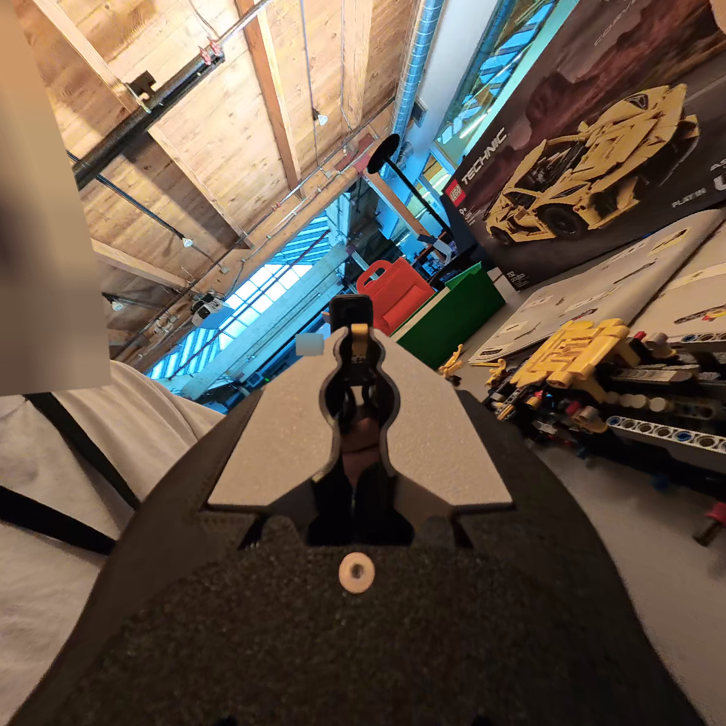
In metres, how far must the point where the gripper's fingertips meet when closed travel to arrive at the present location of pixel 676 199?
0.456

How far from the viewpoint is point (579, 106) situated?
36.7cm

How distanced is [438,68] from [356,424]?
5.866 m

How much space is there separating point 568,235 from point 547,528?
55.9 centimetres

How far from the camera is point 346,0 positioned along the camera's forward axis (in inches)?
123.49

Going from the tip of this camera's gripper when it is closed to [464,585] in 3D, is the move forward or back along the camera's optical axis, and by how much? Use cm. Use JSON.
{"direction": "back", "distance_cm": 10.4}

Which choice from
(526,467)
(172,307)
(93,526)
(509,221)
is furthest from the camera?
(172,307)

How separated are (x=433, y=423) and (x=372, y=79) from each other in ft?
18.924

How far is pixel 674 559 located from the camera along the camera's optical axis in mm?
136

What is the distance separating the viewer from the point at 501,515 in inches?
2.44

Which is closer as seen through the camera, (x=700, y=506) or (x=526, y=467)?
(x=526, y=467)

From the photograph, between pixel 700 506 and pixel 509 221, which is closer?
pixel 700 506

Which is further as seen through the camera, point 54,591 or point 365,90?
point 365,90

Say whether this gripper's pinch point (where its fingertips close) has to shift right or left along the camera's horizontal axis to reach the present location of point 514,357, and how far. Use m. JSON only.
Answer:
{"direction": "right", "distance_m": 0.201}

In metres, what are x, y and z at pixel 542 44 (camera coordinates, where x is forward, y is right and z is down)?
(3.384, 1.997, -3.543)

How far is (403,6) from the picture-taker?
3685mm

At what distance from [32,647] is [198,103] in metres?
4.027

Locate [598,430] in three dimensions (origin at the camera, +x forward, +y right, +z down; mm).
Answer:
(181, 140, 40)

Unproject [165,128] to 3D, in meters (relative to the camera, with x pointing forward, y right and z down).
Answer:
(2.838, -1.841, -2.186)

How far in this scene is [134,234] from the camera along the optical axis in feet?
11.580

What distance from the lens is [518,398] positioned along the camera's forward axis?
25.2 centimetres

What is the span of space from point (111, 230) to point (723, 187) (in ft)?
14.544

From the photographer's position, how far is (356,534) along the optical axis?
0.874 ft

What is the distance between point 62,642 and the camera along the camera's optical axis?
0.615 feet

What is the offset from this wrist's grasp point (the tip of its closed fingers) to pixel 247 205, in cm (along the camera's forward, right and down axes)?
(449.1, -175.4, -238.6)

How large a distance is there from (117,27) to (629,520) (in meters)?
3.508

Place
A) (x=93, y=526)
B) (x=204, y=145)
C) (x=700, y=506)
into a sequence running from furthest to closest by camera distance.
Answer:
(x=204, y=145) → (x=93, y=526) → (x=700, y=506)
